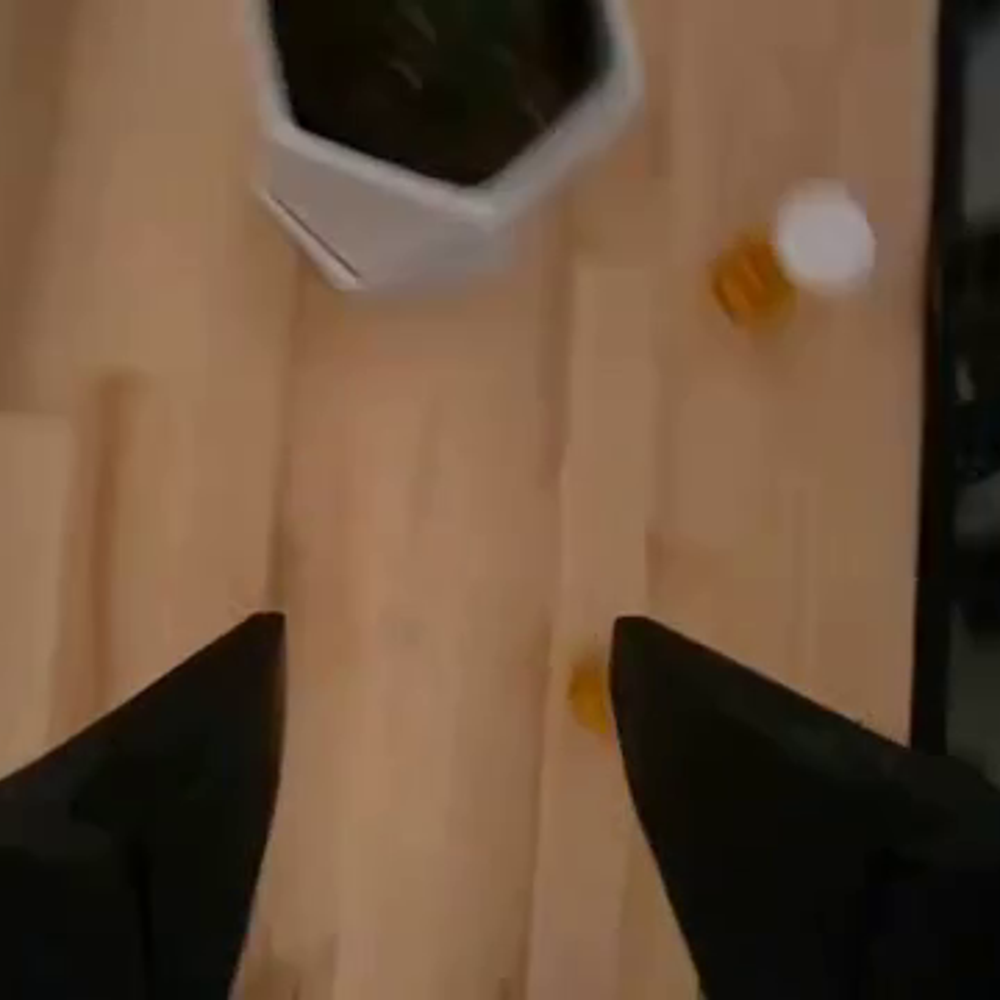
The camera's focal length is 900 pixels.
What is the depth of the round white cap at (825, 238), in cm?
41.0
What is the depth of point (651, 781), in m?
0.09
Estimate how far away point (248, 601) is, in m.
0.42
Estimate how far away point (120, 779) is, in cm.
6.5
